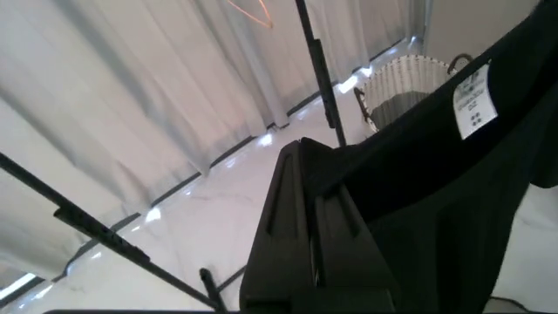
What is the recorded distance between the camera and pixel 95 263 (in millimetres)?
1504

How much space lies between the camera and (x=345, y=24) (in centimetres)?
164.8

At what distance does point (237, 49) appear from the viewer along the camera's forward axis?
4.581 feet

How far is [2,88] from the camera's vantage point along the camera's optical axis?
1.07 metres

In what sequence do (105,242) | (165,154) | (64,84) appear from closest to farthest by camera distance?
(105,242) < (64,84) < (165,154)

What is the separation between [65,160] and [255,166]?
35.92 inches

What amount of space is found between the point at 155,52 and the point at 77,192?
31.81 inches

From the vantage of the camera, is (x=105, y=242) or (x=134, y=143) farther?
(x=134, y=143)

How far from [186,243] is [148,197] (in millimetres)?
410

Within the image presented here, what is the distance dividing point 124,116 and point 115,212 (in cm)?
57.5

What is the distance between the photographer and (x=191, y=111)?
151.5cm

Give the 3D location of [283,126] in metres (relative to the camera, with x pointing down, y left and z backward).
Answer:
(-0.200, -0.039, -1.734)

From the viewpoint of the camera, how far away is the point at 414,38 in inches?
75.16

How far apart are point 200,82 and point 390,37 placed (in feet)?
4.28

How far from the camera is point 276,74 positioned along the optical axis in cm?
162.2

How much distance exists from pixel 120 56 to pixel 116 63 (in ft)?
0.12

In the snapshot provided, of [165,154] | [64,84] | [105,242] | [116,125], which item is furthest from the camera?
[165,154]

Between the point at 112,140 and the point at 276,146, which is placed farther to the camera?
the point at 276,146

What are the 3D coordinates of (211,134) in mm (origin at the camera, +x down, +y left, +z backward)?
(-145, 384, -1643)

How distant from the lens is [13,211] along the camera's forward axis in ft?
4.32

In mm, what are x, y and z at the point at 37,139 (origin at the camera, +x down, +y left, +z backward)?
(-90, 1036, -1201)

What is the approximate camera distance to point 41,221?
1.41m
